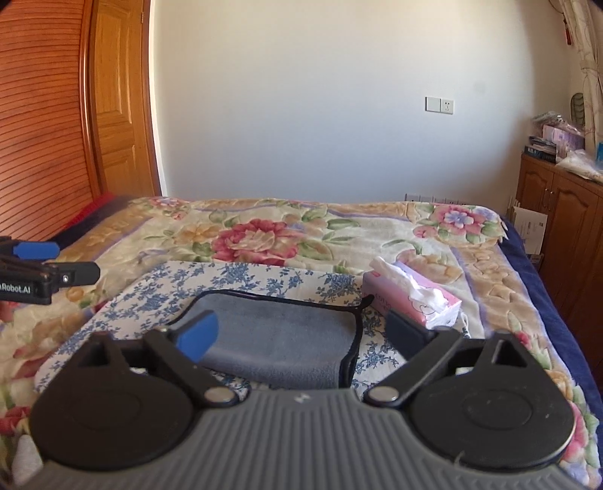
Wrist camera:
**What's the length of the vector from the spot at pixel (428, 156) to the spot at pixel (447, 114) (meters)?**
Just about 0.29 metres.

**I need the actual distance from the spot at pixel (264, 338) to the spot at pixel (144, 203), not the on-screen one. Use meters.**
I'd say 0.89 metres.

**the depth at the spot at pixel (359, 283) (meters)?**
Roughly 0.54 metres.

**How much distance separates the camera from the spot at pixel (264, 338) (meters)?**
I'd say 0.40 metres.

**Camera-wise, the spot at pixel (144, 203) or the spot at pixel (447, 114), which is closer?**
The spot at pixel (144, 203), by the look of it.

